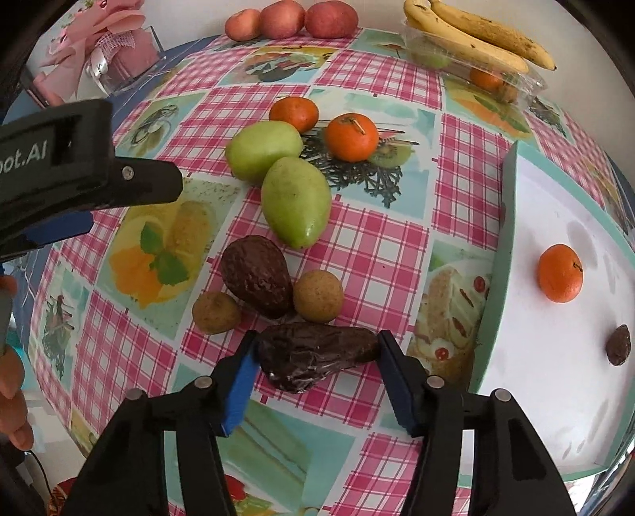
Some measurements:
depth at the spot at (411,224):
5.6 in.
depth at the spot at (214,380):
3.1 in.
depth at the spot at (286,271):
4.8 in.
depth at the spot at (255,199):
6.2 in.
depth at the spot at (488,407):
2.4 in.
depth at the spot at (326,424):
4.5 in.
